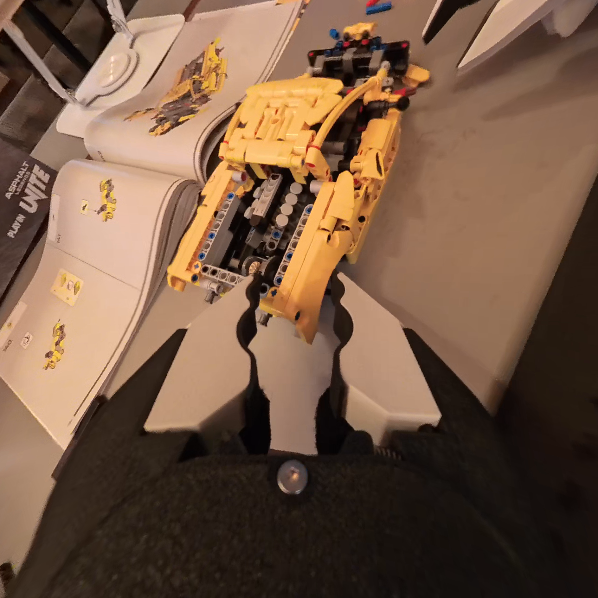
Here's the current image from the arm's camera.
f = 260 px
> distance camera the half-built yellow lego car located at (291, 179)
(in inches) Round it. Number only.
7
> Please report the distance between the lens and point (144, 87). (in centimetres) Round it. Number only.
35
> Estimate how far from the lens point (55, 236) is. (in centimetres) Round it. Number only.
30
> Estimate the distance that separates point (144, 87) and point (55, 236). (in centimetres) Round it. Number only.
23
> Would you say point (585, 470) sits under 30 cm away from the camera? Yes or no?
Yes.
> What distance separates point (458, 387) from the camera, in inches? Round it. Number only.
3
